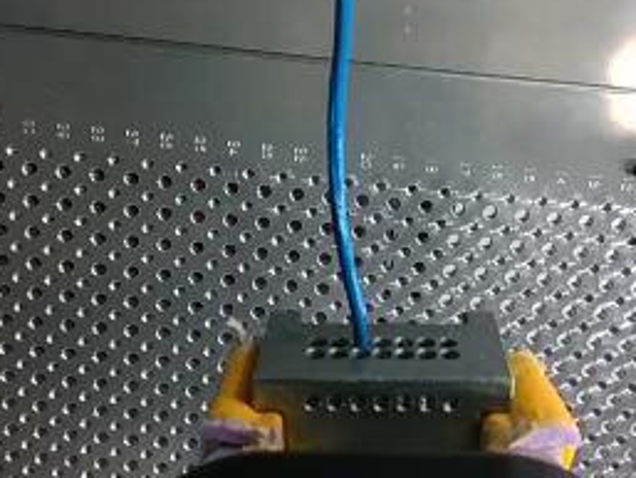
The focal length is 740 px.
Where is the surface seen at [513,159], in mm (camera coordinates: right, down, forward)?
(118, -48, 443)

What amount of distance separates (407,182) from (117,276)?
191mm

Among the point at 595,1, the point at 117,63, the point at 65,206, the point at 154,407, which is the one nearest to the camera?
the point at 595,1

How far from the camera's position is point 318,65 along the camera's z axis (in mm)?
435

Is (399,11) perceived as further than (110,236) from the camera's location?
No

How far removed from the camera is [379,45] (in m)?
0.43

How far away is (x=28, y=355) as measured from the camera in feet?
1.64

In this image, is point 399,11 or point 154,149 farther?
point 154,149

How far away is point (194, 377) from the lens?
1.628 ft

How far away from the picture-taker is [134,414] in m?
0.51

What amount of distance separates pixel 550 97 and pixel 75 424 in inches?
14.64

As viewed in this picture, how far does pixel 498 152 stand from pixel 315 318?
15.7 cm

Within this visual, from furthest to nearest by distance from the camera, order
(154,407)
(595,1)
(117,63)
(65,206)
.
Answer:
(154,407)
(65,206)
(117,63)
(595,1)

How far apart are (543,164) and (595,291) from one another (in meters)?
0.09

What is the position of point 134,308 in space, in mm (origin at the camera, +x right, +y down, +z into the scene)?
(-116, 44, 485)

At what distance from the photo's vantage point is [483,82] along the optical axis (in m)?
0.43

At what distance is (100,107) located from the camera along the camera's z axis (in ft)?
1.48

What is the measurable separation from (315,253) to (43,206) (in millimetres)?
167

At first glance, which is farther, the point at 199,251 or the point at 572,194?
the point at 199,251

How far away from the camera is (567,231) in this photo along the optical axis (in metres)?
0.46

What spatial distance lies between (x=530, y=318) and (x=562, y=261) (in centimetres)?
4.2

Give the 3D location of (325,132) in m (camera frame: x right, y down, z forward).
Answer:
(0.005, -0.063, 0.446)

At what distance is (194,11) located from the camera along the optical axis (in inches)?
17.00
